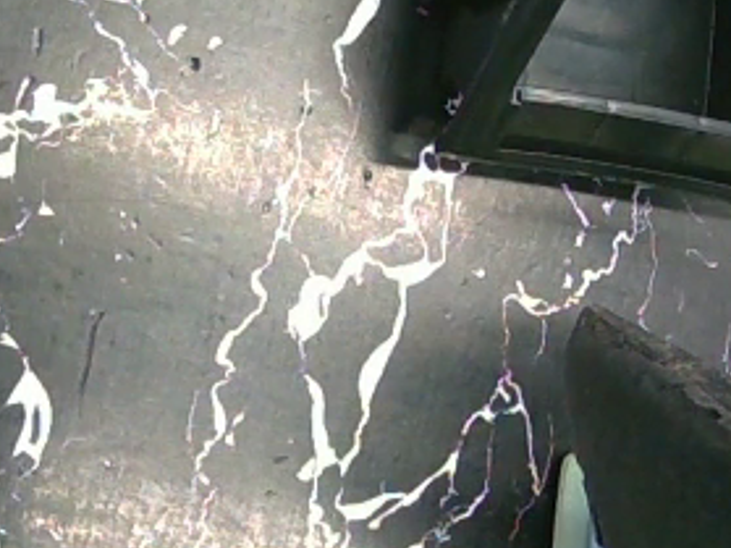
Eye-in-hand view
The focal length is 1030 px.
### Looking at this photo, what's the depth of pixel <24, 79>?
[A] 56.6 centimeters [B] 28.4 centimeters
[B] 28.4 centimeters

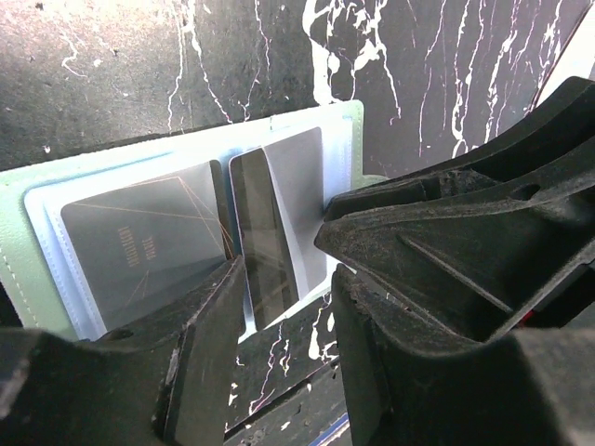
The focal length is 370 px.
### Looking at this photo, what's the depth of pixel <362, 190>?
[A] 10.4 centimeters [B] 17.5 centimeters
[B] 17.5 centimeters

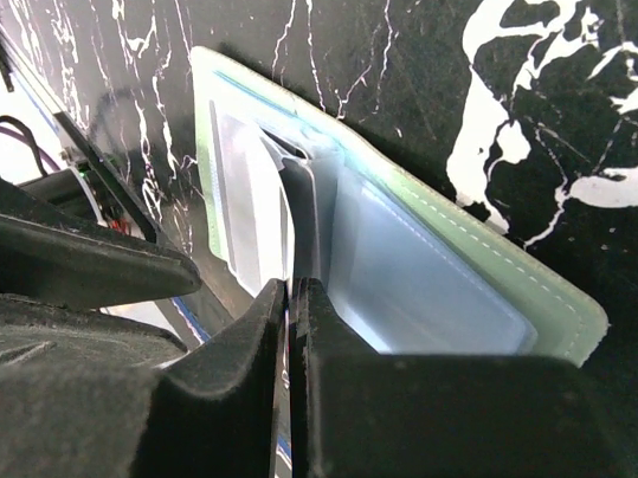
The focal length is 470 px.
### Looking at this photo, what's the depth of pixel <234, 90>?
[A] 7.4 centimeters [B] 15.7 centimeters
[B] 15.7 centimeters

